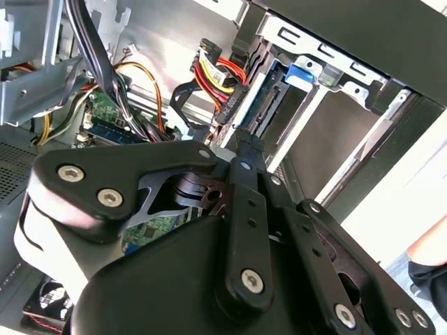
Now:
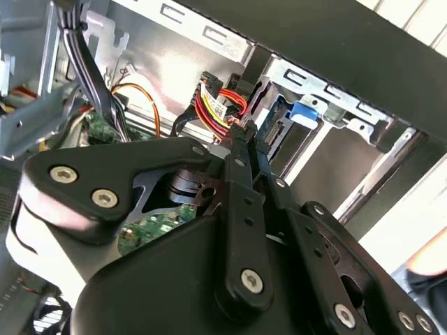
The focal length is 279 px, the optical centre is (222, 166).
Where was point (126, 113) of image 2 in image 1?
[128, 93]
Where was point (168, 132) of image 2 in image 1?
[169, 111]
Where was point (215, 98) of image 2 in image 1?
[214, 64]
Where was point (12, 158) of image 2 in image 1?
[16, 125]
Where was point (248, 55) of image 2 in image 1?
[243, 13]
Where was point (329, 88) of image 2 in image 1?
[323, 46]
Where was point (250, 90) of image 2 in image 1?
[244, 49]
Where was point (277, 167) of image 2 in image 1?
[273, 135]
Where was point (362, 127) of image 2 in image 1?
[357, 90]
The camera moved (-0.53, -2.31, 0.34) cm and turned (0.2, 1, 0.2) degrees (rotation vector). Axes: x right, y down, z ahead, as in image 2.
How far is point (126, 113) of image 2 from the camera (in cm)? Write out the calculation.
Same point in image 1: (128, 93)
Lens distortion: small
Without the rotation = (128, 93) rotated by (-0.2, -1, -0.2) degrees = (122, 94)
Disparity in y = 94 − 113 = -19 px
Pixels from centre = 94 − 166 = -72 px
Depth = (focal length × move down − pixels from centre × move ahead) ÷ disparity = (279 × (-2.31) − (-72) × 0.34) ÷ (-19) = (-644.49 − (-24.48)) ÷ (-19) = -620.01 ÷ (-19) = 32.6 cm
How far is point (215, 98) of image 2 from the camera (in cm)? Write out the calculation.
Same point in image 1: (214, 64)
Lens distortion: small
Without the rotation = (214, 64) rotated by (-0.2, -1, -0.2) degrees = (209, 65)
Disparity in y = 65 − 98 = -33 px
Pixels from centre = 65 − 166 = -101 px
Depth = (focal length × move down − pixels from centre × move ahead) ÷ disparity = (279 × (-2.31) − (-101) × 0.34) ÷ (-33) = (-644.49 − (-34.34)) ÷ (-33) = -610.15 ÷ (-33) = 18.5 cm
